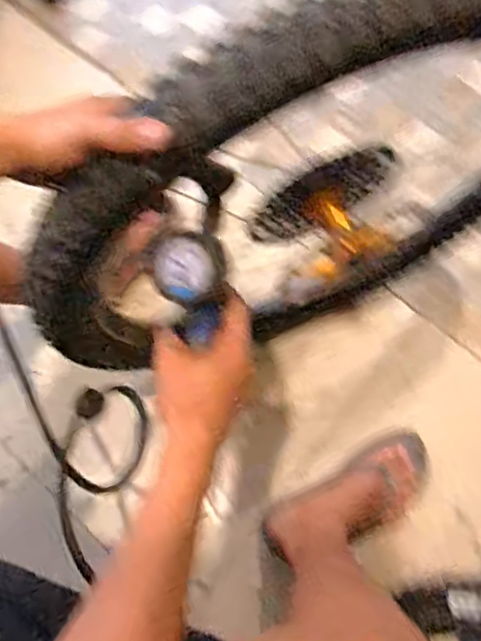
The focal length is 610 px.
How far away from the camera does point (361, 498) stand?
0.95 m

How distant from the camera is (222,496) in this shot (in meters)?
0.96

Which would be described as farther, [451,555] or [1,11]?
[1,11]

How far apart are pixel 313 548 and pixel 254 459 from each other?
154mm

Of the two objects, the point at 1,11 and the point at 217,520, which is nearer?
the point at 217,520

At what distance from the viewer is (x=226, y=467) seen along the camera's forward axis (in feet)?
3.24

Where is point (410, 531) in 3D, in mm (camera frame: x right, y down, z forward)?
(247, 302, 916)

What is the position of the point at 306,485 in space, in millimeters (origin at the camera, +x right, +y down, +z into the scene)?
(104, 250, 977)

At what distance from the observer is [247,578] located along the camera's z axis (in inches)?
36.28

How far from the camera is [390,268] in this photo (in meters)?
0.97

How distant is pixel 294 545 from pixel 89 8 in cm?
111.9

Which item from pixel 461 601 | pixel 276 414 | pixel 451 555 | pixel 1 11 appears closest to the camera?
pixel 461 601

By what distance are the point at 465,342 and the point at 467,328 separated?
1.01 inches

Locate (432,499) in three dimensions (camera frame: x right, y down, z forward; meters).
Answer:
(0.289, 0.264, 0.938)

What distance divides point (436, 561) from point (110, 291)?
2.089 ft

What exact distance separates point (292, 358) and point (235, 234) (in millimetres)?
252

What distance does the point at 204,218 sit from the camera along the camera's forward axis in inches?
21.33

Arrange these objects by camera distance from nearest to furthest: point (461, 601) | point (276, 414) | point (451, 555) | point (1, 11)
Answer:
point (461, 601) < point (451, 555) < point (276, 414) < point (1, 11)

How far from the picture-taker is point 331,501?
3.148ft

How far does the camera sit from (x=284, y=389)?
1020mm

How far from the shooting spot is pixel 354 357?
1.02 m

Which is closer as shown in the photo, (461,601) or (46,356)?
(461,601)

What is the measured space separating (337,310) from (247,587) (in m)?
0.43
